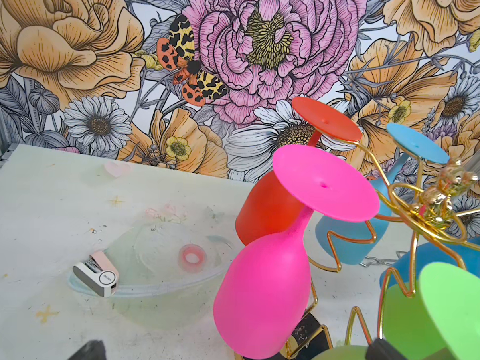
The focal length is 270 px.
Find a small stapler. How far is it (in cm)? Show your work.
Location: (96, 273)
Edges: (86, 260), (112, 293)
Apparent size = √((112 − 86)² + (293 − 260)²) = 42 px
Physical size ≈ 6.1 cm
Depth = focal length × physical size ÷ apparent size = 270 × 6.1 ÷ 42 = 39.2 cm
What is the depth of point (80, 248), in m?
0.429
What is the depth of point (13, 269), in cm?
37.7
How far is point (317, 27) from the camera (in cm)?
51.1
